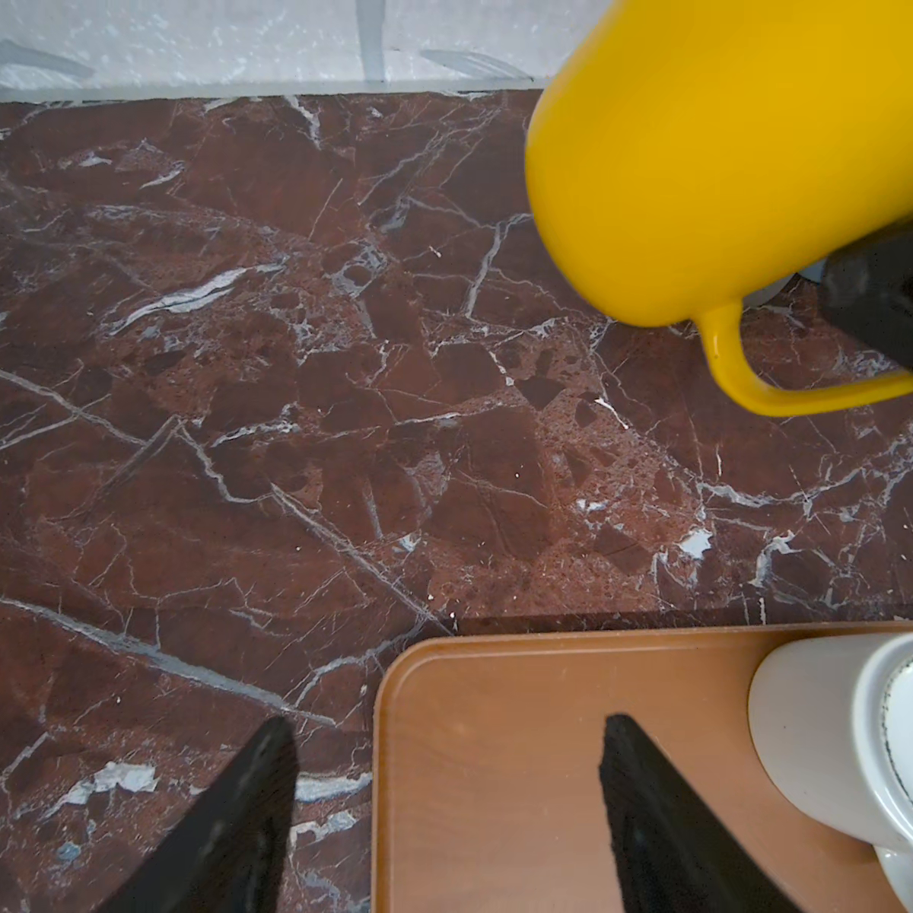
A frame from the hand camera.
If the items were numbered upward starting from the bottom of the picture, which of the yellow mug seen at (738, 135) or the white mug seen at (905, 739) gets the smaller number? Answer: the white mug
Would pulling the yellow mug seen at (738, 135) toward the white mug seen at (905, 739) mean dragging it to the right in the image? Answer: yes
If you had to point to where the white mug seen at (905, 739) isn't, would you point left or right of centre? Answer: left
Assuming identical actual sizes, which would cover more pixels: the white mug seen at (905, 739) or the yellow mug seen at (738, 135)? Answer: the yellow mug
Starting a slow upward pan at the bottom of the picture, which would a viewer see before the other: the white mug seen at (905, 739) or the yellow mug seen at (738, 135)? Answer: the white mug
